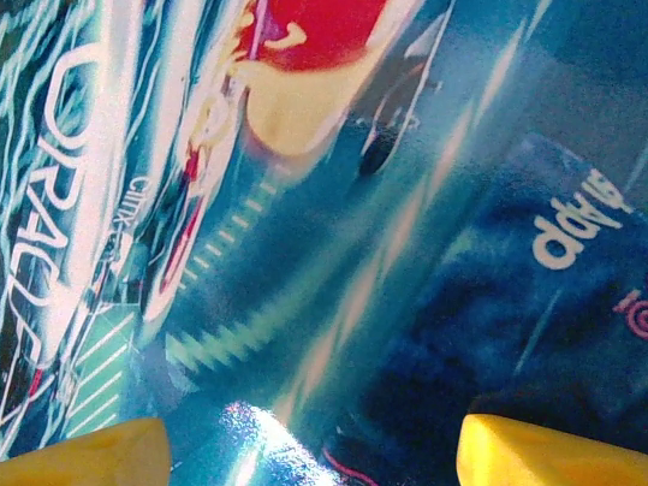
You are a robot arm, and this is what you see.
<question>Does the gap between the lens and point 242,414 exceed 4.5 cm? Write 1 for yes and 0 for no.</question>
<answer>1</answer>
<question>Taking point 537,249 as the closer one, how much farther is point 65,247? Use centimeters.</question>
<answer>Roughly 4.9 cm</answer>
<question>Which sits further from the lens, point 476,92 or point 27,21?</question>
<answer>Point 27,21</answer>
